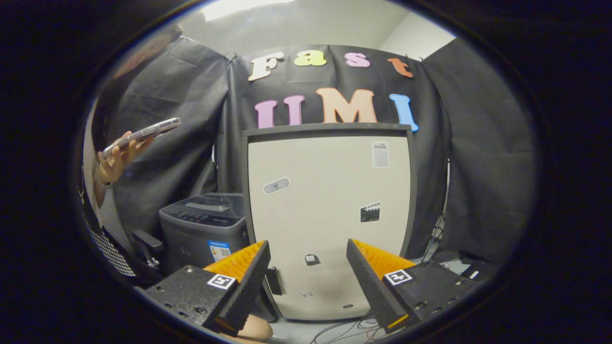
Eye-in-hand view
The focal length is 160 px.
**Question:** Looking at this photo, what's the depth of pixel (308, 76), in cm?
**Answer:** approx. 62.4 cm

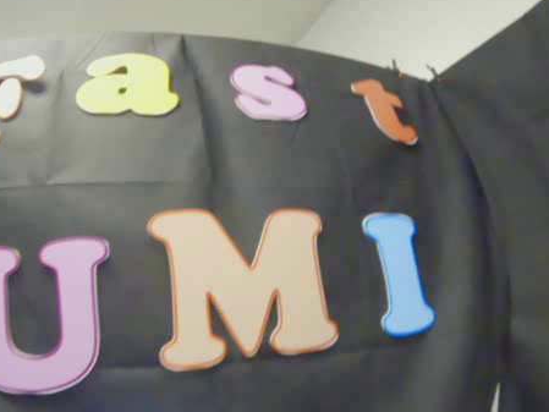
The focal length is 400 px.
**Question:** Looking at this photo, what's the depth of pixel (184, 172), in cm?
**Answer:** approx. 71.7 cm

